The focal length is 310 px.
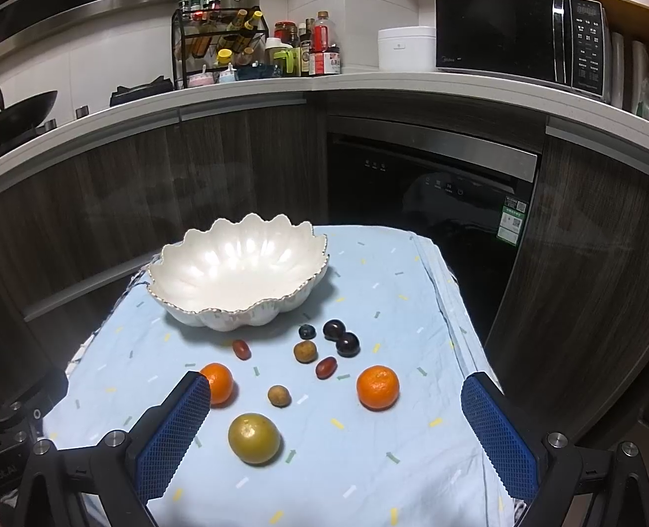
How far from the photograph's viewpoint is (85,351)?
1.153 feet

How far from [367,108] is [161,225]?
1.914 ft

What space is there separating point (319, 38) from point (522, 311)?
92.7cm

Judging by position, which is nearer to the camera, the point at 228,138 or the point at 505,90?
the point at 505,90

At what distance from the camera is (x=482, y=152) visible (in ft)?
1.537

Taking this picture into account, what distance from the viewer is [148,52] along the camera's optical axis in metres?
0.832

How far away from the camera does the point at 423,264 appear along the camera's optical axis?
510 millimetres

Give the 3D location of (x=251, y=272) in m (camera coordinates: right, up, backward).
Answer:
(-0.126, -0.014, -0.516)

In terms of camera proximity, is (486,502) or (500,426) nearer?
(500,426)

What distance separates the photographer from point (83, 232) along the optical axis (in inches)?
22.46

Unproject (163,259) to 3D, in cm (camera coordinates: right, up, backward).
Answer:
(-26.9, 1.0, -46.1)

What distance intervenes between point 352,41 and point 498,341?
38.12 inches

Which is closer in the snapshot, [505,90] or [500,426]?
[500,426]

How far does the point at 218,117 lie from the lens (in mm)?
669

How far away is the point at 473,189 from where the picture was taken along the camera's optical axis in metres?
0.515

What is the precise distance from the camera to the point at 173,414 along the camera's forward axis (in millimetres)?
76

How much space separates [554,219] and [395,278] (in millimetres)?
292

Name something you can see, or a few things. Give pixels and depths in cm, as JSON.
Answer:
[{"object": "empty white scalloped bowl", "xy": [237, 272], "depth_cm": 51.7}, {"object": "yellow-green fruit", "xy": [253, 438], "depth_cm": 22.5}, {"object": "built-in dishwasher", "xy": [432, 188], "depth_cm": 60.0}, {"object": "light blue cloth", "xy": [362, 476], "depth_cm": 22.2}, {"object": "small brown fruit", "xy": [278, 395], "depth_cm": 29.0}]
